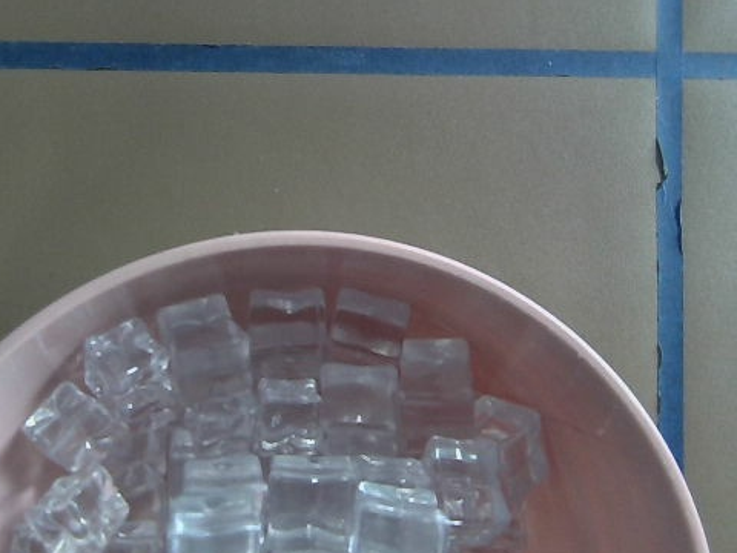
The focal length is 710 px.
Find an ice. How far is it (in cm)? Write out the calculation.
Location: (71, 426)
Edge pixels: (44, 400), (102, 458)
Span in the image = √((102 − 44)² + (458 − 400)²) = 82 px
Physical span ≈ 2.4 cm
Distance = focal length × physical span / span in the image = 710 × 2.4 / 82 = 20.8 cm
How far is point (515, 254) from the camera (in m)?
0.267
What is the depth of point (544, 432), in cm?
21.5
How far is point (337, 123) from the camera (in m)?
0.263
